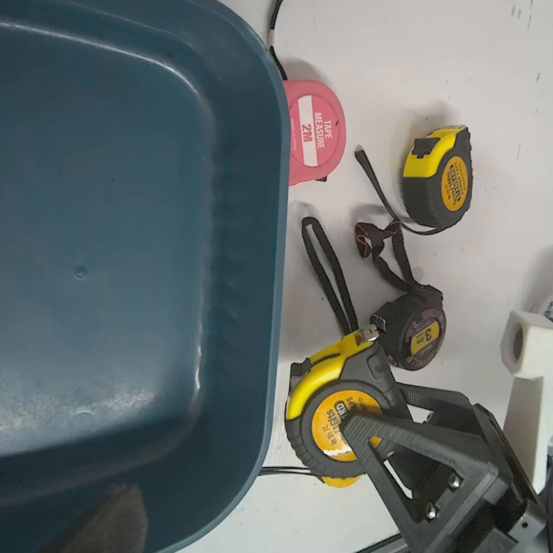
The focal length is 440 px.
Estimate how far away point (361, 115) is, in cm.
35.1
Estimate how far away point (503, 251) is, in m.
0.533
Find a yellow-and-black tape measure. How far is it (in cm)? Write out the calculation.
Pixel: (438, 174)
Edge pixels: (412, 145), (434, 233)
Span in pixels = √((434 - 412)² + (233 - 145)²) = 91 px
Real span ≈ 7.3 cm
Depth = focal length × real span / span in pixels = 440 × 7.3 / 91 = 35.3 cm
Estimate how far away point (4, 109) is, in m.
0.205
